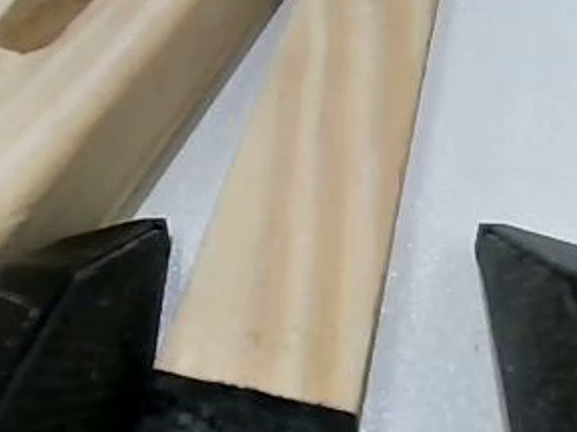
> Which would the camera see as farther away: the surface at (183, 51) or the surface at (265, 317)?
Comparing the surface at (183, 51) with the surface at (265, 317), the object at greater depth is the surface at (183, 51).
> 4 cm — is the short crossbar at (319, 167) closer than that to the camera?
No.
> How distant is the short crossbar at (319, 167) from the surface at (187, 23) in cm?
Measured point to point, the surface at (187, 23) and the short crossbar at (319, 167) are 3 cm apart.
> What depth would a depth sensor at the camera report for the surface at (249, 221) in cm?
Along the camera's viewing axis, the surface at (249, 221) is 9 cm out.
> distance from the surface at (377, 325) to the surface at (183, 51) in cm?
The real-world distance between the surface at (377, 325) and the surface at (183, 51) is approximately 6 cm.
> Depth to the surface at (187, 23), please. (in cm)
The surface at (187, 23) appears at a camera distance of 10 cm.
